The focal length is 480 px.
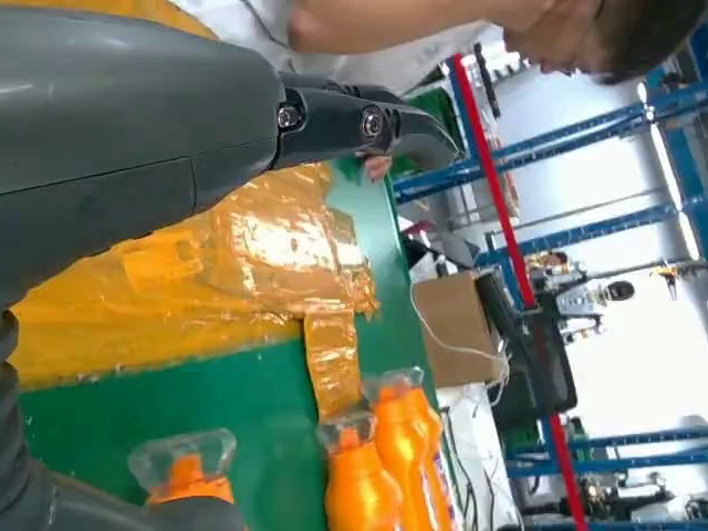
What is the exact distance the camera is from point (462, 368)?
816 millimetres

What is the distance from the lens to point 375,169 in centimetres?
79.0

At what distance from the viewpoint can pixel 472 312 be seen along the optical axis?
32.52 inches

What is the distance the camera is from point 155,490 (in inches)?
10.32

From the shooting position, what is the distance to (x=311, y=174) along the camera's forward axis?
23.41 inches

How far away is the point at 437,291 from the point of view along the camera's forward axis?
0.847 meters

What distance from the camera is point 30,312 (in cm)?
24.2
